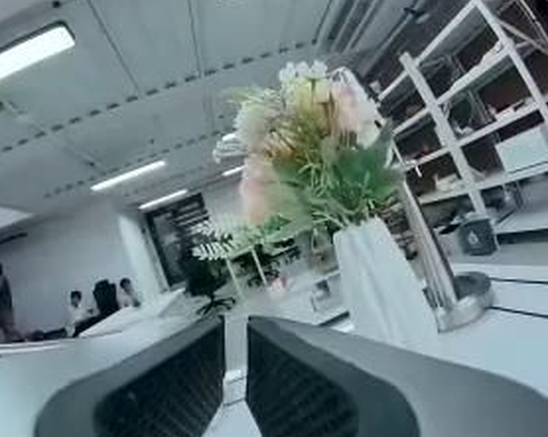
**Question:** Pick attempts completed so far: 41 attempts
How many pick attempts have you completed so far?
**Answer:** 41 attempts

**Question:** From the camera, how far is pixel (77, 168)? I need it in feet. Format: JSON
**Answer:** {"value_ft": 12.6}

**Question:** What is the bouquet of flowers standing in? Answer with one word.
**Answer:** Vase

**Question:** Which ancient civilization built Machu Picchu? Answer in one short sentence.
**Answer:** The Inca civilization built Machu Picchu.

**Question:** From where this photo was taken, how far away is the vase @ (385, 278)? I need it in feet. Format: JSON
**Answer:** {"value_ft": 0.8}

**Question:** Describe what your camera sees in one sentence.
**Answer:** A dark gripper points toward a white vase of pale pink and white flowers on a white table, in a bright office-like room with shelves and people in the background.

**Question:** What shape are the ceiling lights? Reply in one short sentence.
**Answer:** They are long, narrow rectangles.

